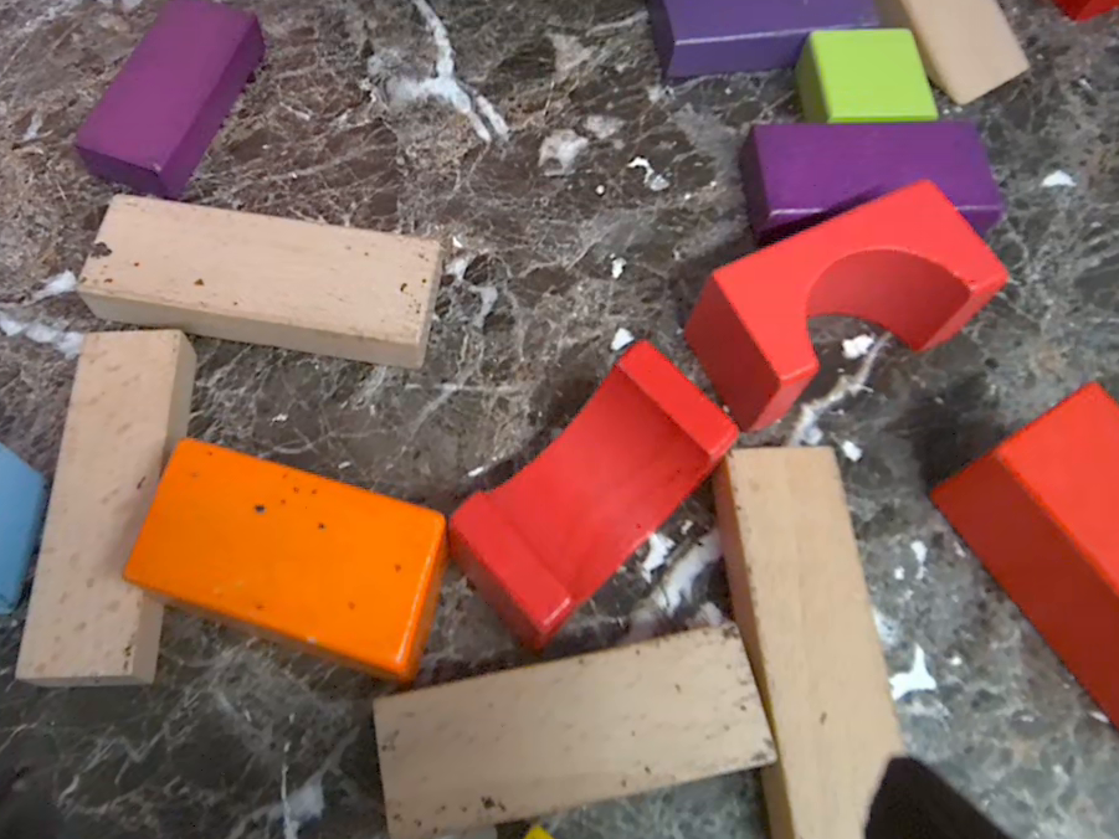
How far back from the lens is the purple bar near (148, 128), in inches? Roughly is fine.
9in
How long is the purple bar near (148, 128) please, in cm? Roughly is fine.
6cm
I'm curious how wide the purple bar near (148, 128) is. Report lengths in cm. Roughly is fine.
3cm
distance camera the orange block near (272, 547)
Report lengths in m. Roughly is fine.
0.16m
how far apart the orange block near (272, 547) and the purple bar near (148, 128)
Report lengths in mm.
125mm
